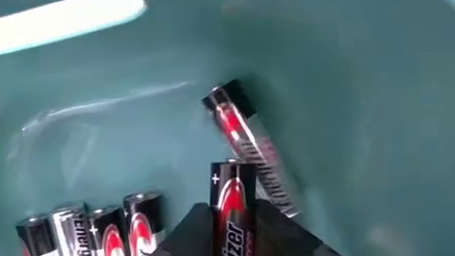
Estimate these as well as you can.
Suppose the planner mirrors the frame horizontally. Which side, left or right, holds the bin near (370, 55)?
Left.
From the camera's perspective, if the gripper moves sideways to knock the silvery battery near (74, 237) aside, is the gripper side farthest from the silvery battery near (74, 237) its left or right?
Right.
